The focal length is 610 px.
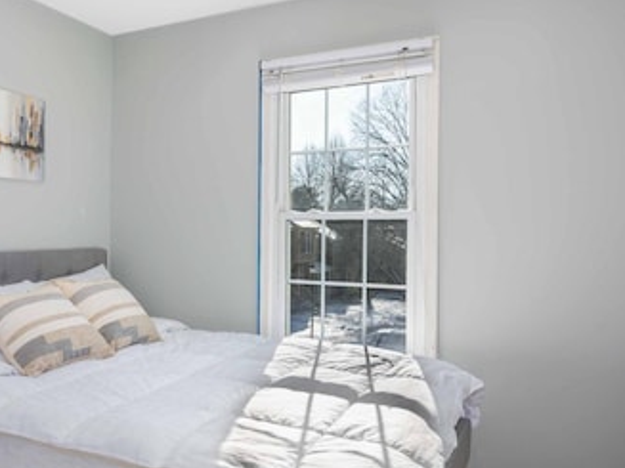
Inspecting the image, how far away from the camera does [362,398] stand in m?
2.12

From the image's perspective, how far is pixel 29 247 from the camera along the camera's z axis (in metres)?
3.23

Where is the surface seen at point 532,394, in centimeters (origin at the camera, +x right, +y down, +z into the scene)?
(100, 75, 305)

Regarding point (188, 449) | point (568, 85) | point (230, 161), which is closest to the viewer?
point (188, 449)

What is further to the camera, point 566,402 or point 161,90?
point 161,90

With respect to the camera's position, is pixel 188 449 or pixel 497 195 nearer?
pixel 188 449

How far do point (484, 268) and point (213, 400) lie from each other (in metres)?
1.61

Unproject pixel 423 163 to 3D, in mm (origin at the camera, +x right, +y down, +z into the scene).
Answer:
(541, -361, 3220)

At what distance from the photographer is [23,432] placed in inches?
72.4

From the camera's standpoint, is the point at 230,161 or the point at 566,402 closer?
the point at 566,402

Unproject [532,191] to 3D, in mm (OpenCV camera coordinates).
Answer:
(1000, -198, 3050)

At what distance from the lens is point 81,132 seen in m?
3.62

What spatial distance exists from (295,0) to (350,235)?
137 centimetres

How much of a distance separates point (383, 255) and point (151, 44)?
6.52 ft

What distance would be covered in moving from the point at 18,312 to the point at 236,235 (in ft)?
4.73

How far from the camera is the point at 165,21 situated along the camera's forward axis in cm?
370

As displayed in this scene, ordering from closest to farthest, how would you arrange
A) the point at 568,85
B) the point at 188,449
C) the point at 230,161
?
1. the point at 188,449
2. the point at 568,85
3. the point at 230,161

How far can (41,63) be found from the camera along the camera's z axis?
3.28 m

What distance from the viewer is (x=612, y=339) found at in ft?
9.65

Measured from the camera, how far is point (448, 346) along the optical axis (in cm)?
319

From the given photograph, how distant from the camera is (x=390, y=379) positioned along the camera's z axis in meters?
2.33

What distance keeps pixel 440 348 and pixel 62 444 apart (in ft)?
6.57

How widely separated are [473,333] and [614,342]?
1.90 ft
